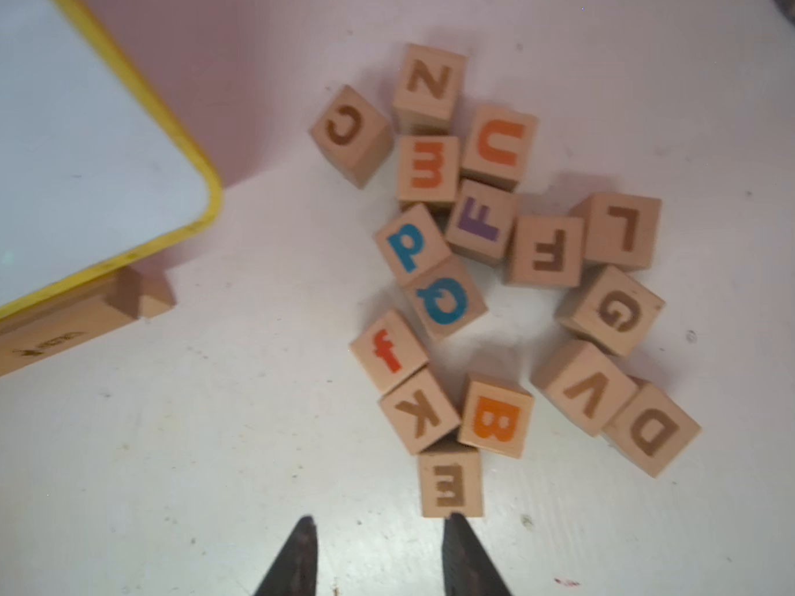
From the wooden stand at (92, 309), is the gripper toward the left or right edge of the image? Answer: right
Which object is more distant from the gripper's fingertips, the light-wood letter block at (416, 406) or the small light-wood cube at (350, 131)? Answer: the small light-wood cube
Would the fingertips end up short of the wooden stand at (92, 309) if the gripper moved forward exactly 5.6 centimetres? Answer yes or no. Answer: yes
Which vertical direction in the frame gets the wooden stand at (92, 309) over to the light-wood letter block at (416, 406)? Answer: down
